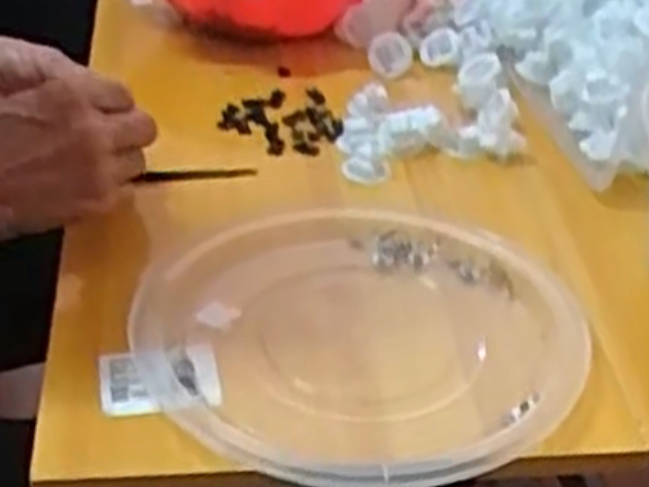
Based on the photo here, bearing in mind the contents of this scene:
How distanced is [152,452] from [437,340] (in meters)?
0.17

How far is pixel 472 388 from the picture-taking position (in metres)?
0.59

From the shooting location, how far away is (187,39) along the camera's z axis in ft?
3.20

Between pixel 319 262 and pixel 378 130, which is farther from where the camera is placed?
pixel 378 130

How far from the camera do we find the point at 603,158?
79.8cm

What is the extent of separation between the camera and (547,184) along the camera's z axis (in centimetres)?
81.1

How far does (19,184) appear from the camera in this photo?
642mm

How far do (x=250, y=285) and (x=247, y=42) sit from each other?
32.3 cm

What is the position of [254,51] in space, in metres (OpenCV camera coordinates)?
(-0.055, -0.151, 0.948)

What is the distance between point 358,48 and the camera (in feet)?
3.22

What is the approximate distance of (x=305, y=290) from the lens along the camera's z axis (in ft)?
2.21

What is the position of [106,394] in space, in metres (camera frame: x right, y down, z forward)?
(-0.109, 0.075, 0.583)

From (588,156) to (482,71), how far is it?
0.516 feet

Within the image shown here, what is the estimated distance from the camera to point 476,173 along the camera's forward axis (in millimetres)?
817

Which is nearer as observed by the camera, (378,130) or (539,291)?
(539,291)

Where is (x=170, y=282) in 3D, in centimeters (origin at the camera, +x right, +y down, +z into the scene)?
(-8.6, 2.2, 66.2)

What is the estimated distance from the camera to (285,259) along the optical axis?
0.70 metres

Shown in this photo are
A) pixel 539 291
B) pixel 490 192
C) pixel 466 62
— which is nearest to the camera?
pixel 539 291

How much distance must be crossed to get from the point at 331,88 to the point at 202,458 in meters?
0.46

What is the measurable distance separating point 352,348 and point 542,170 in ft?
0.82

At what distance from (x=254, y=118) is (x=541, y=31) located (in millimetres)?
248

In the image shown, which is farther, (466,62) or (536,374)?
(466,62)

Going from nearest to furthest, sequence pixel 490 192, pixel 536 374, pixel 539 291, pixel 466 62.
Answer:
1. pixel 536 374
2. pixel 539 291
3. pixel 490 192
4. pixel 466 62
